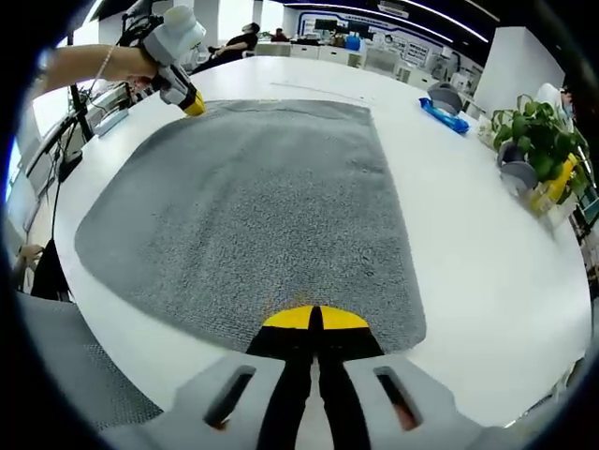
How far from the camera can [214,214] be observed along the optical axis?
0.15 metres

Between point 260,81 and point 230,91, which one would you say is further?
point 260,81

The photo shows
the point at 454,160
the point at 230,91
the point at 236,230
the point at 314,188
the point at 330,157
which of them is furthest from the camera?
the point at 230,91

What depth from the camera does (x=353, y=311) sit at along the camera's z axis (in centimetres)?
11.3

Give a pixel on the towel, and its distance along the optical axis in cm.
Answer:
[262, 207], 16.1 cm

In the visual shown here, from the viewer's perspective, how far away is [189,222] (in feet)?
0.46

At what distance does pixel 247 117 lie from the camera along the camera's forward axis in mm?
264

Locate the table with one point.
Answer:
(487, 281)

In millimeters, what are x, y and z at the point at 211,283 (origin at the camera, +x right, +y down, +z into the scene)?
(-66, 43, 116)

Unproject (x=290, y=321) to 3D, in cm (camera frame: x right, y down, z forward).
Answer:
(-1.0, 5.1, 8.9)

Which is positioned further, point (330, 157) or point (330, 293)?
point (330, 157)

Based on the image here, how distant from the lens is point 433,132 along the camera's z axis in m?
0.35

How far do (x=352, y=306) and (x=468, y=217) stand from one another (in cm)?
20.1

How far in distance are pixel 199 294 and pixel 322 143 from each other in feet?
0.69

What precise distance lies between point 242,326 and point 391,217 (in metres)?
0.15

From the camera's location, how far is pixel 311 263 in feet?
0.44

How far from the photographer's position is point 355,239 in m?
0.15

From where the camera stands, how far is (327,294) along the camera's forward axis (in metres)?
0.12

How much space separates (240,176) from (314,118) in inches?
6.75
